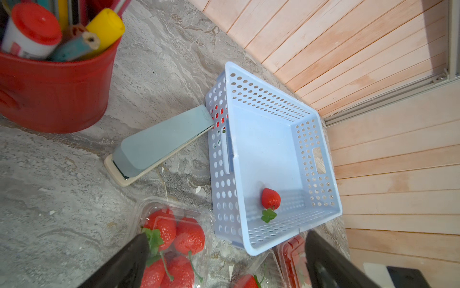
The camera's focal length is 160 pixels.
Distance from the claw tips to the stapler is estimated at 0.117 m.
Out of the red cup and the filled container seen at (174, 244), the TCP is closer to the filled container.
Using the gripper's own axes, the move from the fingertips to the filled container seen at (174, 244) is 0.058 m left, 0.085 m down and 0.054 m forward.
